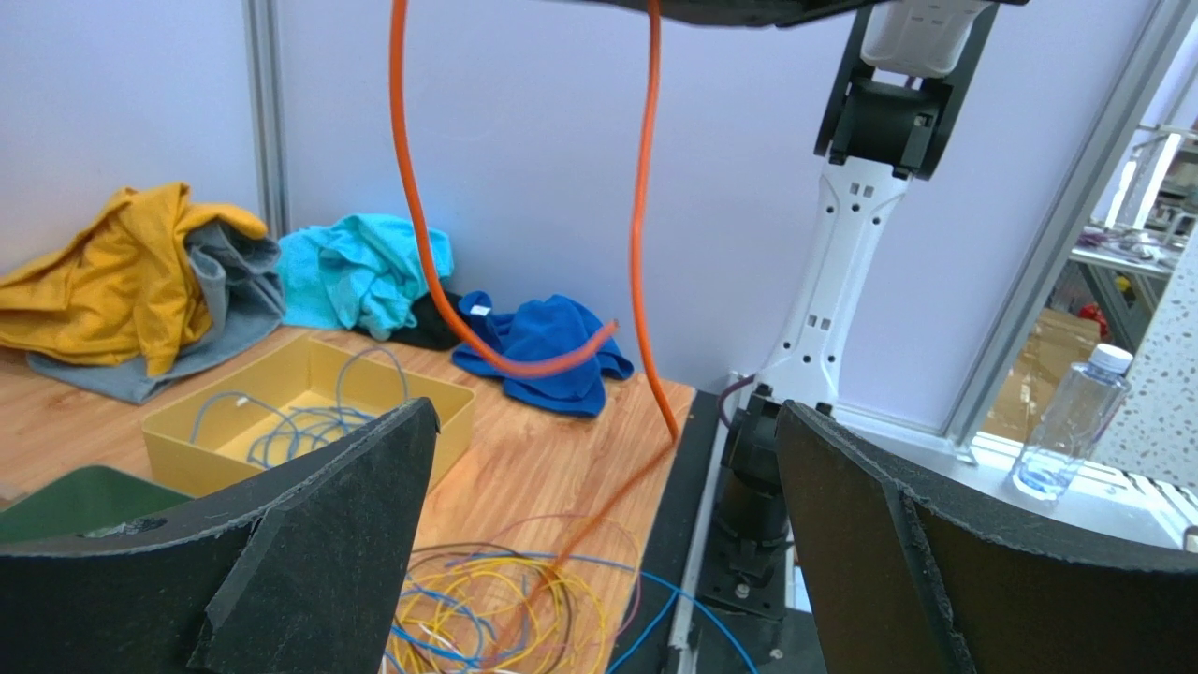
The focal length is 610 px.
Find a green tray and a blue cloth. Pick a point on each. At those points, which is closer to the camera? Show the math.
Green tray: pixel (97, 497), depth ≈ 42.7 cm
Blue cloth: pixel (351, 274), depth ≈ 75.9 cm
Compare the depths: 42.7 < 75.9
Answer: green tray
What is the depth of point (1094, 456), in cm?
80.1
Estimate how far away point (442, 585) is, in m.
0.45
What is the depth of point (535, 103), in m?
0.76
